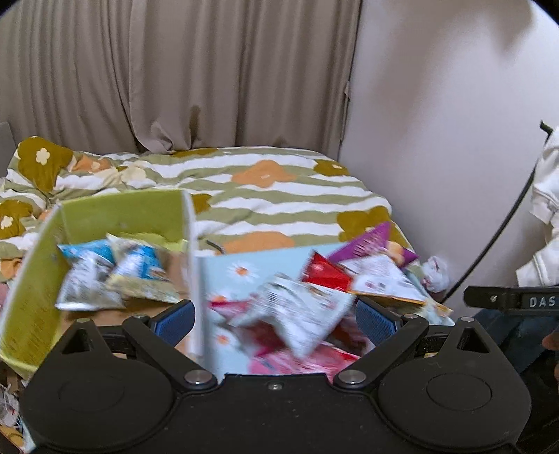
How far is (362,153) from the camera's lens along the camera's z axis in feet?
4.49

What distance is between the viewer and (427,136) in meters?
0.91

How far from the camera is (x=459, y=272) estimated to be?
841mm

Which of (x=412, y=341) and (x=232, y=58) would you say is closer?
(x=412, y=341)

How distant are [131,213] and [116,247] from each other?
0.08 metres

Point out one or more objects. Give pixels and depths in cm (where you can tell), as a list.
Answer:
- white sleeve [545, 210]
- purple bag [370, 244]: 44.5 cm
- green box [122, 213]: 39.8 cm
- light blue box [224, 279]: 44.0 cm
- beige curtain [175, 70]: 102.9 cm
- red packet [325, 272]: 39.2 cm

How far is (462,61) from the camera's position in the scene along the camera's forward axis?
61.2 centimetres

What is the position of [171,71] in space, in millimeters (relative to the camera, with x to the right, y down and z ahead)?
(-526, -868, 1027)

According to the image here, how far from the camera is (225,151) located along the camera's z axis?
1262 mm

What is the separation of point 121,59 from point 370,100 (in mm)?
1349

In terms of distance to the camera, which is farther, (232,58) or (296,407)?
(232,58)

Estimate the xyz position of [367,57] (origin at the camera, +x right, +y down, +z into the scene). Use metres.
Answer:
(0.517, -1.050, 1.123)

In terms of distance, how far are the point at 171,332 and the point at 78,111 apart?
62.47 inches

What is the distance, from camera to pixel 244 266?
0.47 metres

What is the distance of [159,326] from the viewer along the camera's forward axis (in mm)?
101

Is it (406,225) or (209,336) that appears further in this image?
(406,225)

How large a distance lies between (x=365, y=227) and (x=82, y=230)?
0.87 meters

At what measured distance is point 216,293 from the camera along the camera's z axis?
41.5 cm
